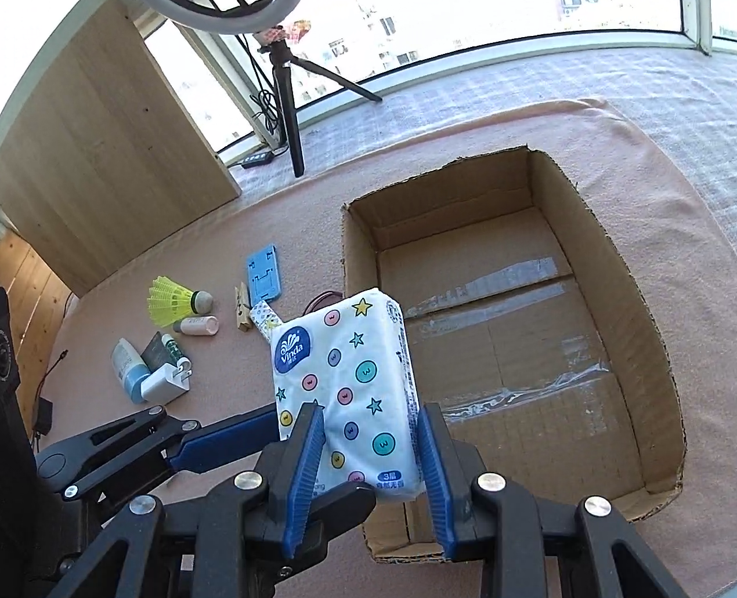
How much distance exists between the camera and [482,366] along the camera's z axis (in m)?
0.235

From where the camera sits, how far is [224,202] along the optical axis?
528mm

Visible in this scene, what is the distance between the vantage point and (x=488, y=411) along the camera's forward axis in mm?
217

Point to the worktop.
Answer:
[715,394]

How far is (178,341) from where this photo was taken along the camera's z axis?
393mm

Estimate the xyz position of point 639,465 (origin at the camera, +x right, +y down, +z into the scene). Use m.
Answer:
(0.165, 0.097, 0.153)

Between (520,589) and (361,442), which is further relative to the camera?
(361,442)

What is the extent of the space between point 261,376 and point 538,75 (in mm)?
552

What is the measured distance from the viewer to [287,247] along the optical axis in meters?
0.394

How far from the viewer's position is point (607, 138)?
0.301 m

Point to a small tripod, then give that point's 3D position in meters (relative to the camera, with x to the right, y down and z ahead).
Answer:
[291, 111], at (-0.104, -0.257, 0.434)

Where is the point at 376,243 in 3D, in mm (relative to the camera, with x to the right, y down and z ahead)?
(7, -49, 320)

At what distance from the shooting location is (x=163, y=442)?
0.120 metres

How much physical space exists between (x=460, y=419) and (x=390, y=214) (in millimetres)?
173

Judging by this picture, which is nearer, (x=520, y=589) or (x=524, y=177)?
(x=520, y=589)

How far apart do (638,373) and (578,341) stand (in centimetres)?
5.6

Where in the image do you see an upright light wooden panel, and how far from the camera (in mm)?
[99,150], 434 mm

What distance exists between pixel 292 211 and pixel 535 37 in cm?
52.3

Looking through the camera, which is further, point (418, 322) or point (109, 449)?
point (418, 322)

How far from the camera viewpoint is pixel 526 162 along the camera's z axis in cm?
25.5
